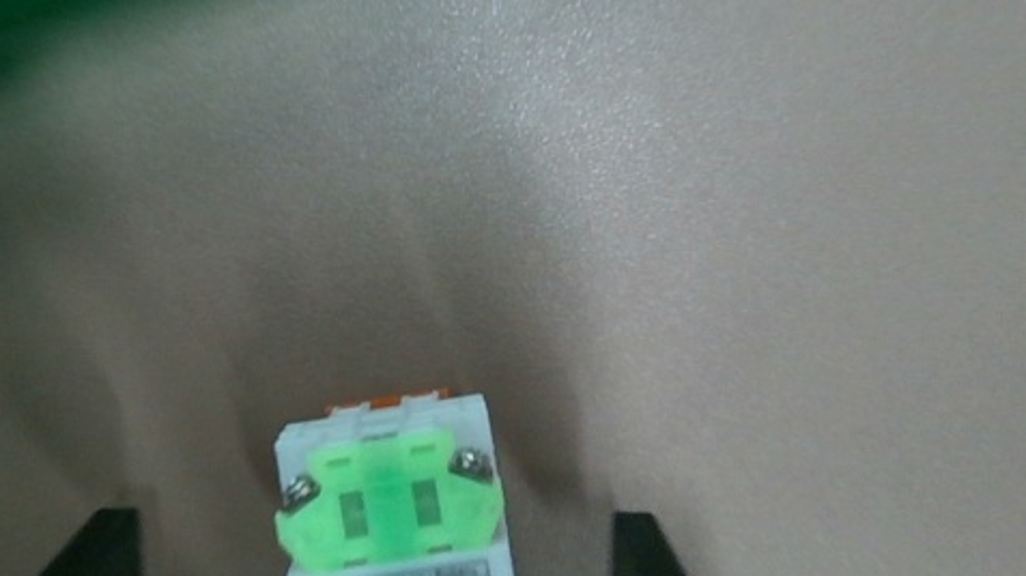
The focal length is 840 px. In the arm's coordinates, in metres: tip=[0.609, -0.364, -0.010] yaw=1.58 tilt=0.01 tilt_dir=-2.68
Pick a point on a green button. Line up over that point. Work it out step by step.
Green button: pixel (388, 542)
Going straight down, the gripper lands at: (378, 532)
Offset right in the picture ≈ 0.004 m
Offset up in the picture ≈ 0.014 m
Picture right, in the arm's axes = (cos(yaw), sin(yaw)) = (cos(1.58), sin(1.58)) = (-0.009, 1.000)
Picture up, in the arm's axes = (-sin(yaw), cos(yaw)) = (-1.000, -0.009)
Move = offset right × picture right + offset up × picture up = 0.004 × (-0.009, 1.000) + 0.014 × (-1.000, -0.009) = (-0.014, 0.004) m
Goal = tip + move = (0.609, -0.364) + (-0.014, 0.004) = (0.595, -0.360) m
Length of the move = √((-0.014)² + 0.004²) = 0.015 m
Lined up before moving (within 0.02 m)? 0.015 < 0.02, so yes
